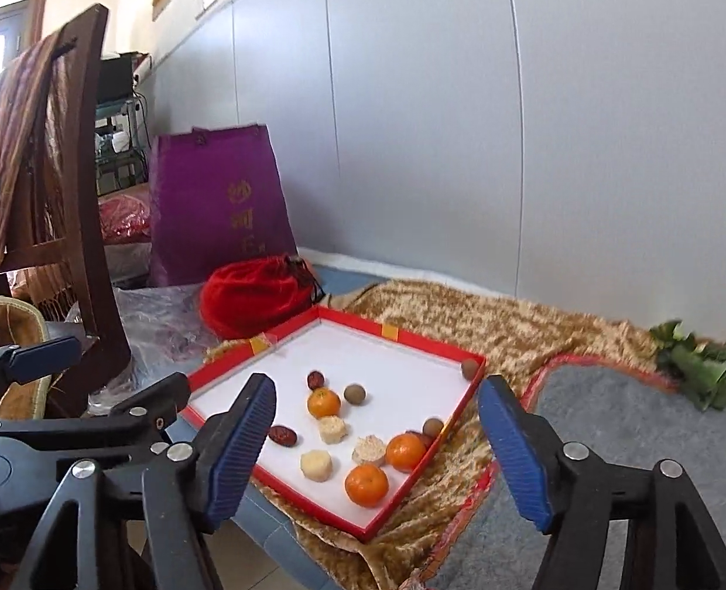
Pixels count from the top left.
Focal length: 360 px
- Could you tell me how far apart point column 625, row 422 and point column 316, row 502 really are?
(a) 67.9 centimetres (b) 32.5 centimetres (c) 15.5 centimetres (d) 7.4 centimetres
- b
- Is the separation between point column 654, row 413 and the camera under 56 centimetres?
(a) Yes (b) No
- a
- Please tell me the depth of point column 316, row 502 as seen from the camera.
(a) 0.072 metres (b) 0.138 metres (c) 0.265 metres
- c
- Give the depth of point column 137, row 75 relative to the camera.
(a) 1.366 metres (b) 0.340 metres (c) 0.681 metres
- a
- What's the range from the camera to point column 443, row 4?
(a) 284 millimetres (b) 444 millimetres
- b
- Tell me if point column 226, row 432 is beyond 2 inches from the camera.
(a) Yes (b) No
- a
